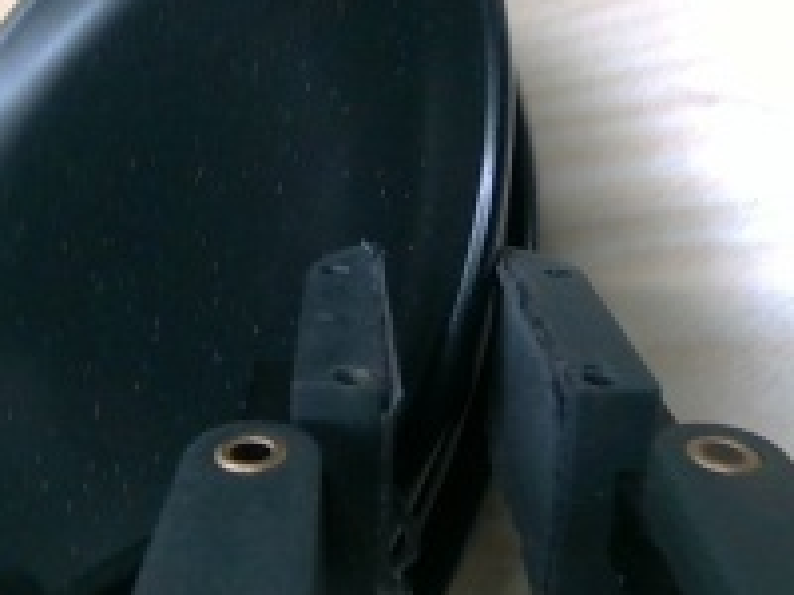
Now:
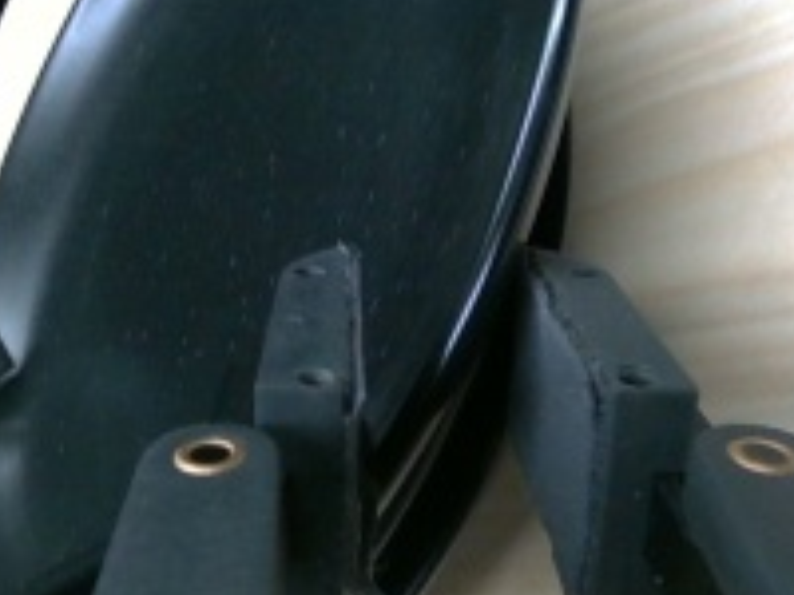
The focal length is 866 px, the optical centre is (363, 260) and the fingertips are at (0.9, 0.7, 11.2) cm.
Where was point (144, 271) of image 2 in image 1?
[54, 291]
